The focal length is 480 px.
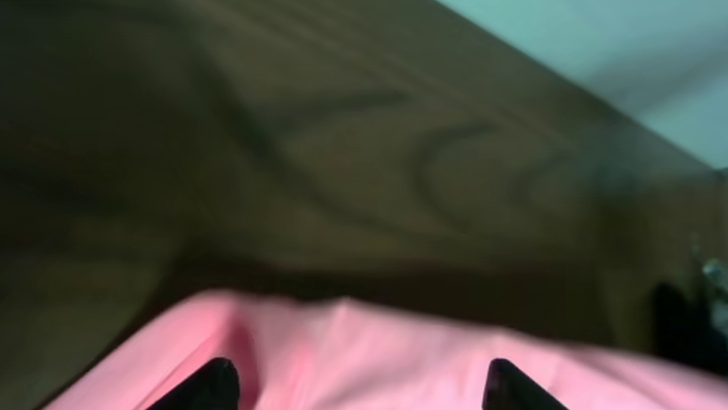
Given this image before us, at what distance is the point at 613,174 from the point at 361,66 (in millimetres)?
325

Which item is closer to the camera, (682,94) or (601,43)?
(601,43)

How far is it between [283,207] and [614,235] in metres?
0.357

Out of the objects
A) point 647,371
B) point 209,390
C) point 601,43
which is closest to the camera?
point 209,390

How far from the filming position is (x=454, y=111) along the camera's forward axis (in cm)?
27.4

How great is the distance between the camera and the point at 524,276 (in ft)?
1.001

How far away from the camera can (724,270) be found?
0.590m

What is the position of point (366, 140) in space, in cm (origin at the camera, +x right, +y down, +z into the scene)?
(0.1, -3.0, 22.0)

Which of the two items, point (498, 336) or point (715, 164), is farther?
point (715, 164)

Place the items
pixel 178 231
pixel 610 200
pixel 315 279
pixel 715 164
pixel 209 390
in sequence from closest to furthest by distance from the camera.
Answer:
pixel 209 390, pixel 178 231, pixel 315 279, pixel 610 200, pixel 715 164

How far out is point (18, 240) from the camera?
0.399 feet

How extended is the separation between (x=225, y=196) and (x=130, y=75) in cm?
4.9

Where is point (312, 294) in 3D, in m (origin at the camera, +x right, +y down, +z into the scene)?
(-0.020, 0.035, 0.186)

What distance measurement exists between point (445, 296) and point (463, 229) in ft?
0.135

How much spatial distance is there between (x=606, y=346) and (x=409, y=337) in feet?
0.857

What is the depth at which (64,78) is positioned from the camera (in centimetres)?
13.5

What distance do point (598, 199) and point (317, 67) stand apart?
0.311 m

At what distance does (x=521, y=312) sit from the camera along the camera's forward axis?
0.296m

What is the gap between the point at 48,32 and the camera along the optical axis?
0.439ft

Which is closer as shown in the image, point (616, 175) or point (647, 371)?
point (647, 371)

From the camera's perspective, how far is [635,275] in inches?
17.93

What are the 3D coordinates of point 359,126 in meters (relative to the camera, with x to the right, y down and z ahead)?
(-0.002, -0.036, 0.218)

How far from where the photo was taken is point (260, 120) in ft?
0.592
